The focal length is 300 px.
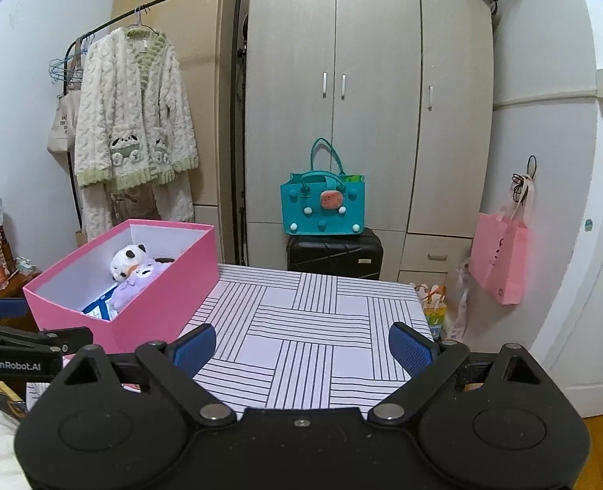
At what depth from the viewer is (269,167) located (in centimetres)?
113.2

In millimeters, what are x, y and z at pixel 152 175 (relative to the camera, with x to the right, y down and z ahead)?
(-556, -267, 977)

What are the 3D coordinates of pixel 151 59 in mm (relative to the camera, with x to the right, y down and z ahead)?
(-572, -721, 851)

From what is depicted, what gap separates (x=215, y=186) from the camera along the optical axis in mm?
1291

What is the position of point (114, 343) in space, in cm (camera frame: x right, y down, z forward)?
(-18.9, 9.7, 24.0)

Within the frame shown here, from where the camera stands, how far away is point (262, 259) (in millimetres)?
1292

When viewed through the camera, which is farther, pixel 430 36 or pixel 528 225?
pixel 430 36

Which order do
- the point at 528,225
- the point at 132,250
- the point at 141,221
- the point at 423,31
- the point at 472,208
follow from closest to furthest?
the point at 132,250
the point at 141,221
the point at 528,225
the point at 423,31
the point at 472,208

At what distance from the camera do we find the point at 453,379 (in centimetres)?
7.1

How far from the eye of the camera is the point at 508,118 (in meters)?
0.87

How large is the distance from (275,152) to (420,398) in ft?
3.70

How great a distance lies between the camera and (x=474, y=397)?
0.06m

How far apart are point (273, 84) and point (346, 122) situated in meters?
0.32

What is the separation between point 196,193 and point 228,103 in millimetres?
449

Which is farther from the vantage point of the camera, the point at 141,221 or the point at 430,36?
the point at 430,36

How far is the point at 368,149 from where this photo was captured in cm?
107.8

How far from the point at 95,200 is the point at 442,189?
1.33 metres

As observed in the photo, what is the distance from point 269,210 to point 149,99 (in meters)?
0.67

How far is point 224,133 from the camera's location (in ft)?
4.06

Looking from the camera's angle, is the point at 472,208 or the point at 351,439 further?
the point at 472,208

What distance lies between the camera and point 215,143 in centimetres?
120.5

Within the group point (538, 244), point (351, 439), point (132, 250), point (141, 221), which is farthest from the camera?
point (538, 244)

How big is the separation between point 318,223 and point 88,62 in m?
1.02
